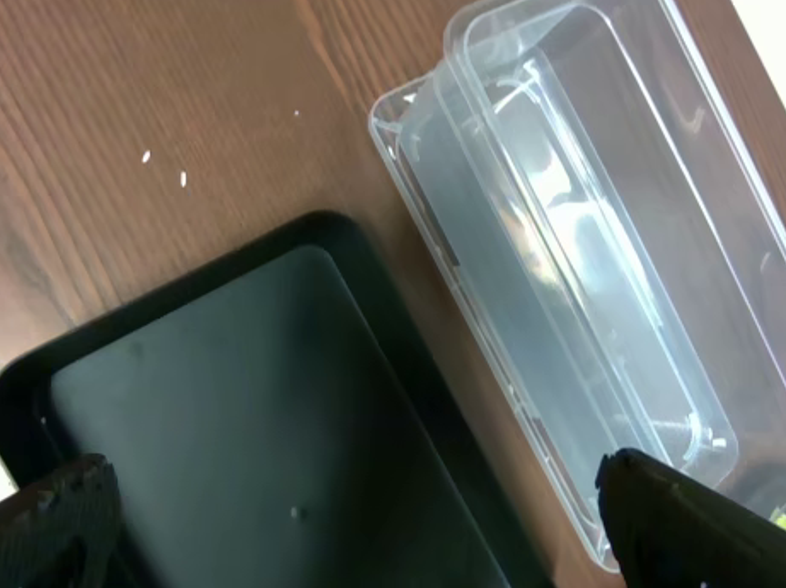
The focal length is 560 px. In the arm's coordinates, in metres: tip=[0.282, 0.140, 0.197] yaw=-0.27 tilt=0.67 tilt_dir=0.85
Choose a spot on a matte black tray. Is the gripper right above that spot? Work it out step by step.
Matte black tray: pixel (251, 387)
Going straight down, the gripper lands at: (222, 399)
Error right in the picture ≈ 0.014 m
Error up in the picture ≈ 0.007 m
Picture right, in the arm's axes = (cos(yaw), sin(yaw)) = (cos(-0.27), sin(-0.27)) = (0.964, -0.267)
Picture up, in the arm's axes = (-sin(yaw), cos(yaw)) = (0.267, 0.964)
Move = error right × picture right + error up × picture up = 0.014 × (0.964, -0.267) + 0.007 × (0.267, 0.964) = (0.015, 0.003) m
New position = tip + move = (0.282, 0.140) + (0.015, 0.003) = (0.297, 0.143) m
Length of the move = √(0.015² + 0.003²) = 0.015 m
Lined up (within 0.02 m)? 0.015 < 0.02, so yes
